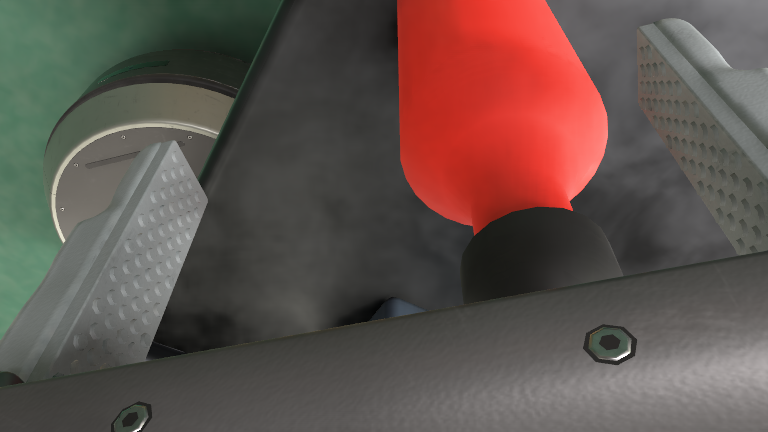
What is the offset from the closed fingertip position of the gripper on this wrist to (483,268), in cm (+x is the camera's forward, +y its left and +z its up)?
(-1.7, -1.7, -3.4)

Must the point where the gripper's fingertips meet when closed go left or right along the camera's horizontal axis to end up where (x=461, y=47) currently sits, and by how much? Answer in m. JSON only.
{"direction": "right", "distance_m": 0.019}

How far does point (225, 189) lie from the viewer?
375mm

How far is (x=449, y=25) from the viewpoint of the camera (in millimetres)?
199

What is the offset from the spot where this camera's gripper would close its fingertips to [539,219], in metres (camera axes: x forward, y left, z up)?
(-0.016, -0.030, -0.024)

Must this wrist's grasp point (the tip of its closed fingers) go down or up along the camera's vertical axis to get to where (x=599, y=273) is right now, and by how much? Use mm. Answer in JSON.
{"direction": "down", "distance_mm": 35}

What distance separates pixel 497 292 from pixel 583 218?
0.027m

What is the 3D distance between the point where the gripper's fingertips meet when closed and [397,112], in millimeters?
194

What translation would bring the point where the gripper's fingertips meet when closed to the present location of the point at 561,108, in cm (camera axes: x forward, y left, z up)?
(2.0, -4.5, 0.7)

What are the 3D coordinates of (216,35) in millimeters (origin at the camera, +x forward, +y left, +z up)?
(1195, 324, 349)

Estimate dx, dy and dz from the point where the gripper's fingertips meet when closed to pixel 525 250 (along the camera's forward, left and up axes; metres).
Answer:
(-0.022, -0.025, -0.030)

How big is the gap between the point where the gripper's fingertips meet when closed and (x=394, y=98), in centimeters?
19.0

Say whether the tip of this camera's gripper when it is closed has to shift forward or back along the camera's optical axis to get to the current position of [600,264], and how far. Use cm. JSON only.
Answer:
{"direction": "back", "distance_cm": 2.1}

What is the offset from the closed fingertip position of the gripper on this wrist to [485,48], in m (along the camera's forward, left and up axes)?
(0.025, -0.025, 0.025)

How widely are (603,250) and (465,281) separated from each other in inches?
1.20

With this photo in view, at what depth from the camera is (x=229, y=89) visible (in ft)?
3.519

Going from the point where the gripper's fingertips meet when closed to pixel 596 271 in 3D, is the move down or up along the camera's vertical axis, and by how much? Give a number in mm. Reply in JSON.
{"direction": "down", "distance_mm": 35}

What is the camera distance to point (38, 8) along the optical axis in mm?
1166

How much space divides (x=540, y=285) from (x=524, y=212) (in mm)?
19

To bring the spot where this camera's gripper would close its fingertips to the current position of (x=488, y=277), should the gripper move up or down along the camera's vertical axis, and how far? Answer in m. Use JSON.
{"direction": "down", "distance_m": 0.036}
